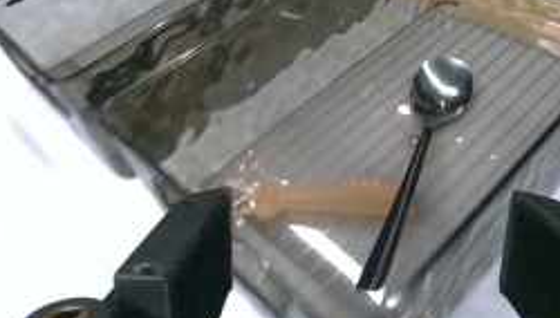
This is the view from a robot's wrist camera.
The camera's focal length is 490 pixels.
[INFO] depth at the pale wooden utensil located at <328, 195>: 25.3 centimeters
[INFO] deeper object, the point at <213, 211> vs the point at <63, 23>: The point at <63, 23>
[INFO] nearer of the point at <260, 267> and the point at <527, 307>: The point at <527, 307>
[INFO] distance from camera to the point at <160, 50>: 26.5 centimeters
